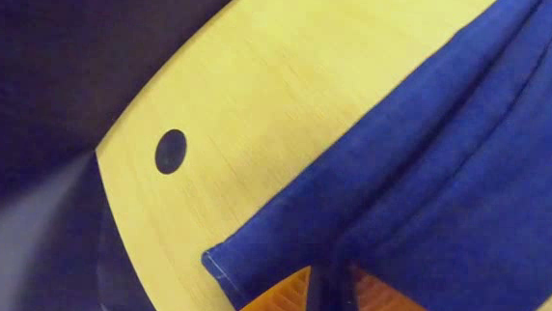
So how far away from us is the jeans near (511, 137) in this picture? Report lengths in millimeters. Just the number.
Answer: 156
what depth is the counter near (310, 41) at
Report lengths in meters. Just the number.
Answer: 0.270
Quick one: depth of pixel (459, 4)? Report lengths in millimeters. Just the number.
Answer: 204
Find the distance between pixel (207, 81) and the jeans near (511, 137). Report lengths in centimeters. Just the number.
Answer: 28.6
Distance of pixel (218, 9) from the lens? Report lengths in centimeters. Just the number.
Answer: 34.3
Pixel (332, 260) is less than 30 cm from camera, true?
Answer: yes
